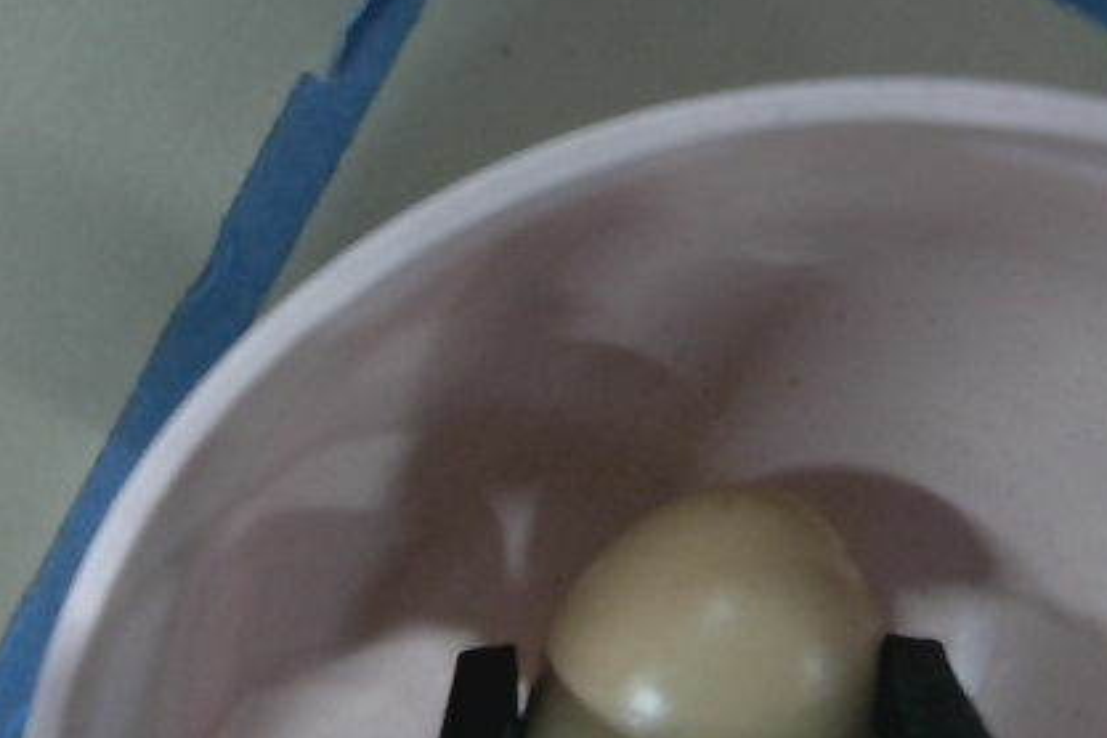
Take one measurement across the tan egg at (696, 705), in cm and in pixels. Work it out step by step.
Actual size ≈ 4.0 cm
Edge pixels: (533, 686), (868, 726)
Size in the image = √((868 - 533)² + (726 - 686)²) = 337 px
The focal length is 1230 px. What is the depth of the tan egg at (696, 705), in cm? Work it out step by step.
Distance = focal length · actual size / size in the image = 1230 · 4.0 / 337 = 14.6 cm
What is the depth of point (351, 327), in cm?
11.5
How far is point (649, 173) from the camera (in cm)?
11.7
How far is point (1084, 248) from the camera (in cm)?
13.1
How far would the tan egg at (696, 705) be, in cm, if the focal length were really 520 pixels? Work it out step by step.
Distance = focal length · actual size / size in the image = 520 · 4.0 / 337 = 6.2 cm
